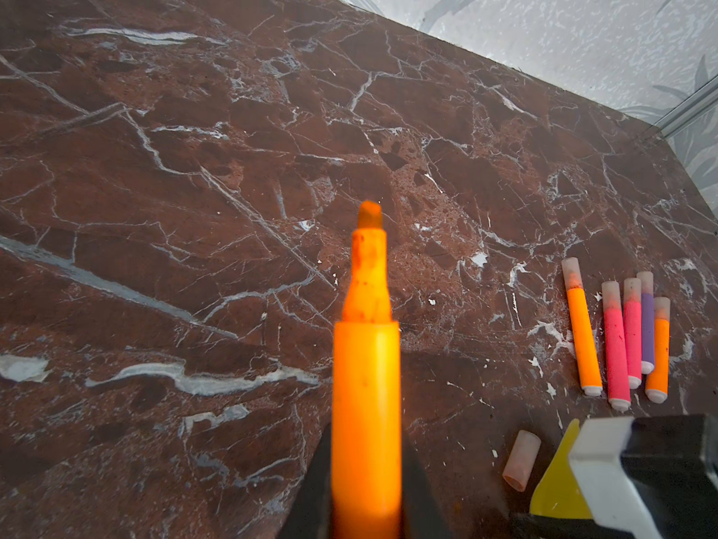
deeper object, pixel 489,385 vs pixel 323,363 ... pixel 489,385
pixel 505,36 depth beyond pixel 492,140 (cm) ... 10.8
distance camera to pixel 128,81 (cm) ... 25.8
